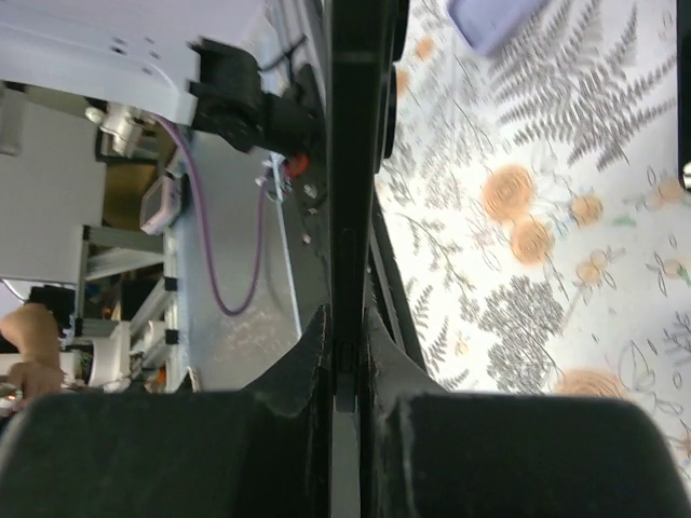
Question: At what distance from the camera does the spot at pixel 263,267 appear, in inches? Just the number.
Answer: 21.9

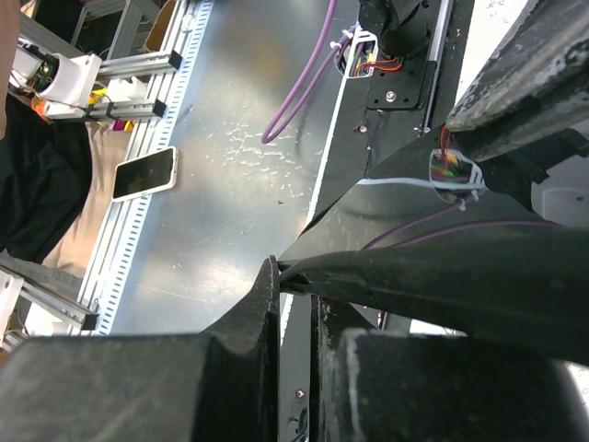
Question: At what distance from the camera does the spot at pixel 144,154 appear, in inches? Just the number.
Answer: 27.9

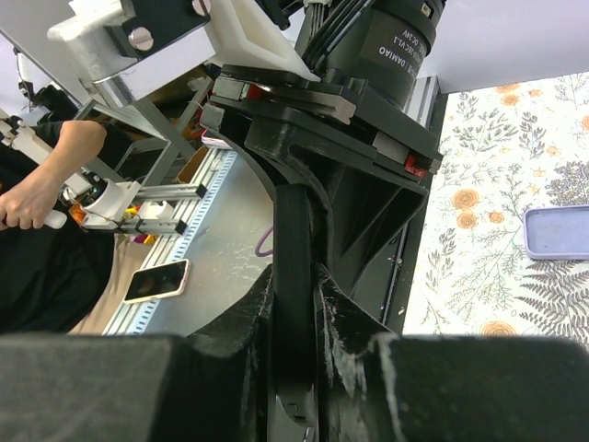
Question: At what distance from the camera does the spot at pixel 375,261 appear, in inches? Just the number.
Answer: 22.2

